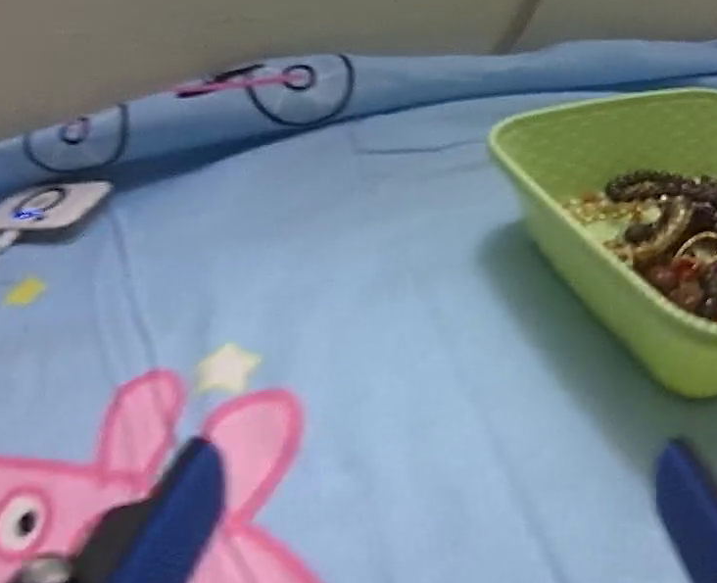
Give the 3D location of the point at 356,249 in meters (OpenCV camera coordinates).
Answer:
(-0.001, -0.020, 0.291)

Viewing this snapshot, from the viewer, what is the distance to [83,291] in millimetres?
294

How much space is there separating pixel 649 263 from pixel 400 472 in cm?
13.3

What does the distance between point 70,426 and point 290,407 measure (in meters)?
0.10

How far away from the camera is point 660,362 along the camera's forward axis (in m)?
0.19

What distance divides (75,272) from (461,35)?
0.30 m

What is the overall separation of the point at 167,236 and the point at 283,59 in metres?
0.14

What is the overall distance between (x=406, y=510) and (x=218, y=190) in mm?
234

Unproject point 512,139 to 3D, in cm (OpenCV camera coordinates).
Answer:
(7.1, -7.1, 27.1)

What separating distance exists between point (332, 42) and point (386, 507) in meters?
0.31

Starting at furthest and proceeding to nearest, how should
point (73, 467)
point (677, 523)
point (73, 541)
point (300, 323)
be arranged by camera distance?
1. point (300, 323)
2. point (73, 467)
3. point (73, 541)
4. point (677, 523)

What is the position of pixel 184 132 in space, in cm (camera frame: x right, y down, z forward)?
(-11.2, -10.0, 36.7)

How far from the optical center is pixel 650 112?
287 millimetres

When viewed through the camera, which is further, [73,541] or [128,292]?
[128,292]

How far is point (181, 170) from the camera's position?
37.6 centimetres

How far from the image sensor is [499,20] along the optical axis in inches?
15.60

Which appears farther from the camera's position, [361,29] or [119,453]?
[361,29]

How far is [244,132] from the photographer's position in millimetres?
371

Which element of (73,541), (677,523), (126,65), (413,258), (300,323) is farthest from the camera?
(126,65)

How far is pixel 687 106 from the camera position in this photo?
0.949 ft

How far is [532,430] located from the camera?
19.8 centimetres

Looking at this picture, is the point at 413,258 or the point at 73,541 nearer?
the point at 73,541

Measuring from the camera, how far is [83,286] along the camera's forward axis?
297mm
